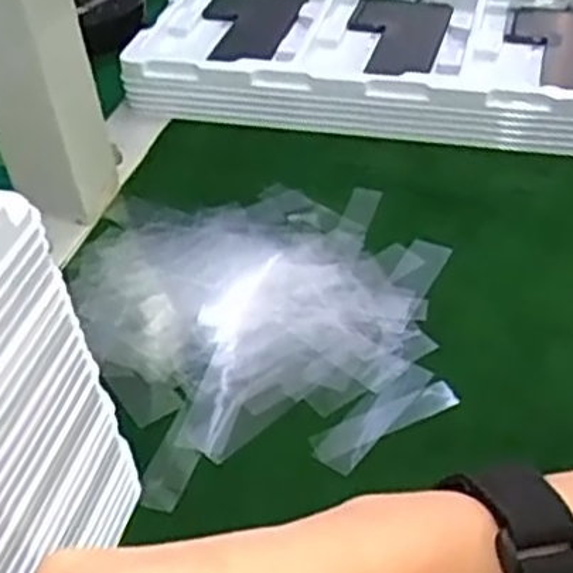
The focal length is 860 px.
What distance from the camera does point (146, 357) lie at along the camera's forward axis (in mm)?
394

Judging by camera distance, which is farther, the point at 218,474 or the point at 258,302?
the point at 258,302

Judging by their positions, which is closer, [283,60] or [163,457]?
[163,457]

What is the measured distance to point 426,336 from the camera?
0.39m

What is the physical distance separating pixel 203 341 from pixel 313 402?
0.06m

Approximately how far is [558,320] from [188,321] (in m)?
0.17

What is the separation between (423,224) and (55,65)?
0.20 metres

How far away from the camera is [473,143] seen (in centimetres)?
49.6

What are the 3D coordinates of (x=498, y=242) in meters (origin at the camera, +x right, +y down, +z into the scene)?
(0.108, -0.022, 0.433)

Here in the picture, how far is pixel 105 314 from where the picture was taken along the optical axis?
1.373ft

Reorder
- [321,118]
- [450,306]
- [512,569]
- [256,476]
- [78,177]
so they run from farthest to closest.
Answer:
[321,118] → [78,177] → [450,306] → [256,476] → [512,569]

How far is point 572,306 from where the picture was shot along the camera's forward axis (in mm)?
395

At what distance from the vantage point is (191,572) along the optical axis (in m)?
0.21

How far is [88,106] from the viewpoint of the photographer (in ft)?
1.47

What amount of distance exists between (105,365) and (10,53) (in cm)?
15.0

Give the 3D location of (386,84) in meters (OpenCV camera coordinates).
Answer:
(0.057, -0.115, 0.492)

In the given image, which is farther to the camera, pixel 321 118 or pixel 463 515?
pixel 321 118

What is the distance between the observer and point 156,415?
0.37 metres

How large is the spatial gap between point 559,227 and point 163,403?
21.9cm

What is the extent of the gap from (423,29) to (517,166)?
0.395 feet

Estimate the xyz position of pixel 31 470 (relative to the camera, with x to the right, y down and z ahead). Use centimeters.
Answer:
(-7.6, 5.5, 26.5)

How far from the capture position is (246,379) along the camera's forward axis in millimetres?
378

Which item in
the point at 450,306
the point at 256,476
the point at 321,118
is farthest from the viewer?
the point at 321,118
